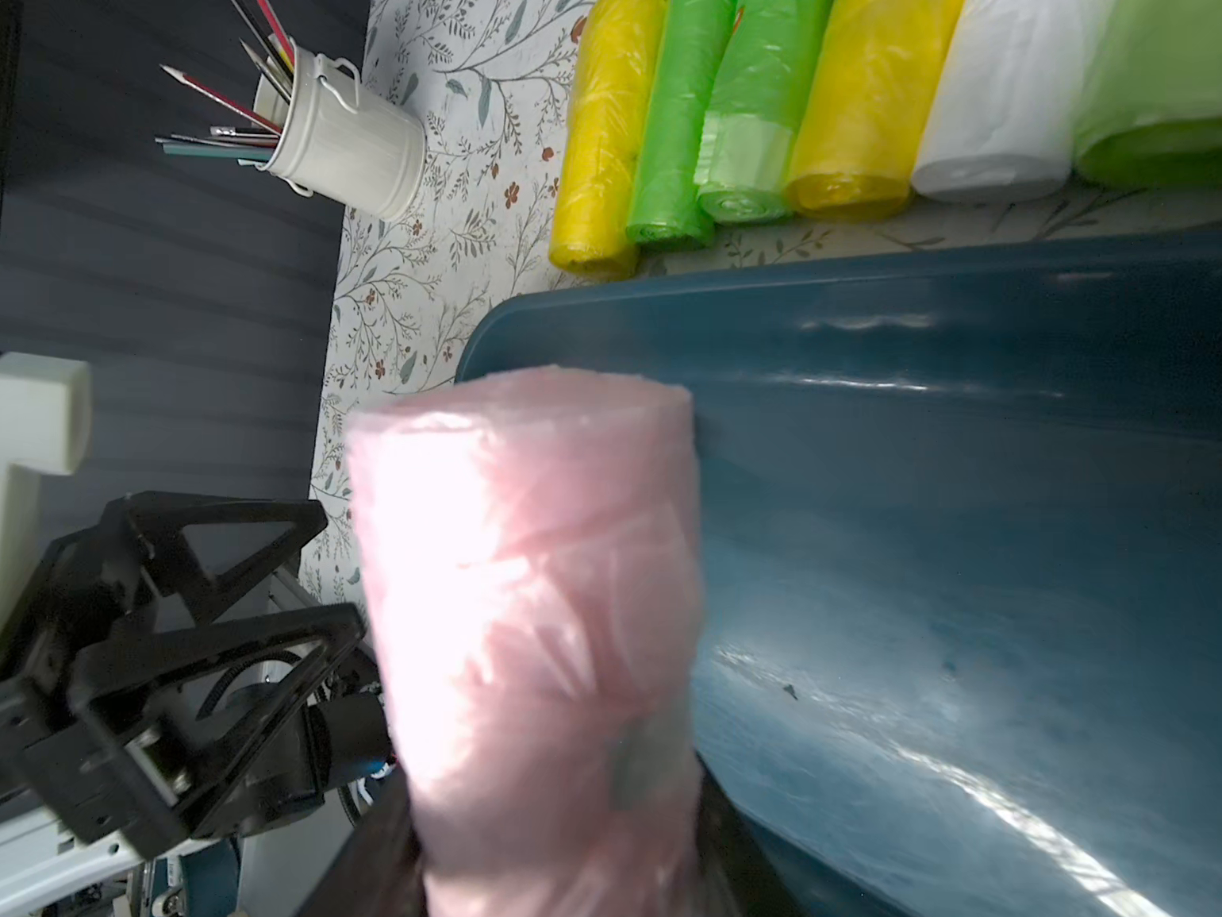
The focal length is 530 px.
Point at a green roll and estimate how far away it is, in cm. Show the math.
Position in the image: (765, 74)
Edges: (710, 98), (802, 116)
Size in pixels = √((802 - 710)² + (116 - 98)²) = 94 px
True size ≈ 3.9 cm
Depth = focal length × true size / size in pixels = 530 × 3.9 / 94 = 22.0 cm
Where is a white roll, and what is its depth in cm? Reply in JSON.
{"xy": [997, 147], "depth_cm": 16.9}
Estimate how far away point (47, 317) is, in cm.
51.3
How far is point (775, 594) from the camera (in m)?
0.24
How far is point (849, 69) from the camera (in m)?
0.20
